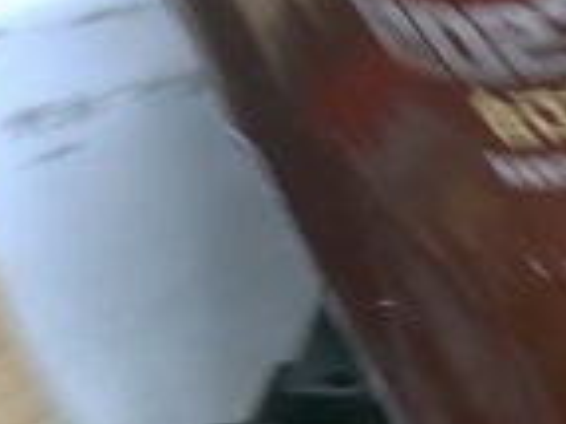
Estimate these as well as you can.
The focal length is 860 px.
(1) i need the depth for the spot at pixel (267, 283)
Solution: 17.4 cm
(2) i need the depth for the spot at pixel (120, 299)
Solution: 17.4 cm
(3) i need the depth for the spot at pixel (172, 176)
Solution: 19.1 cm
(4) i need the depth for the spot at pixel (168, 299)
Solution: 17.3 cm
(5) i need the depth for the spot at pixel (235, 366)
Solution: 16.4 cm
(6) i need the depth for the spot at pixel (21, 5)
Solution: 22.2 cm
